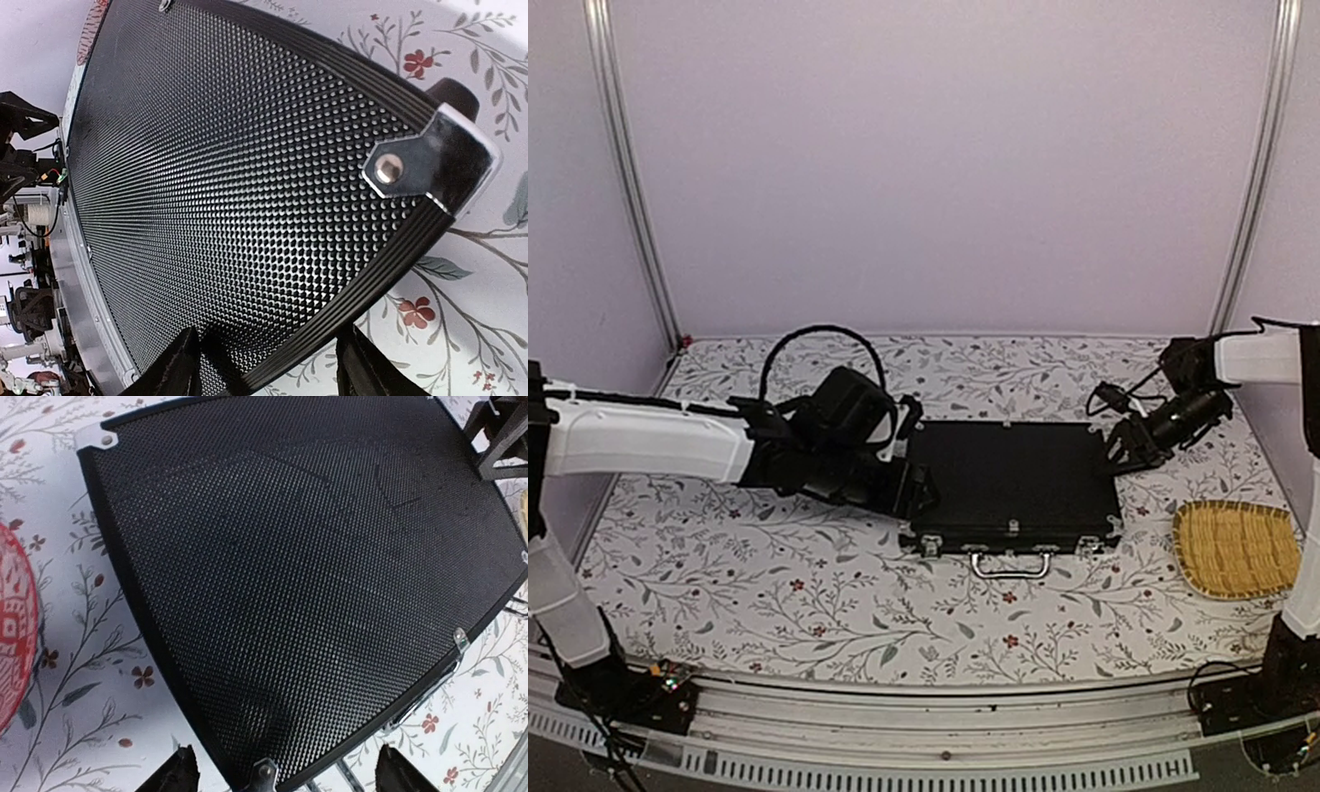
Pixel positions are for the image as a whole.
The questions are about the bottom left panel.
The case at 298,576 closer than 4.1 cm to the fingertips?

nope

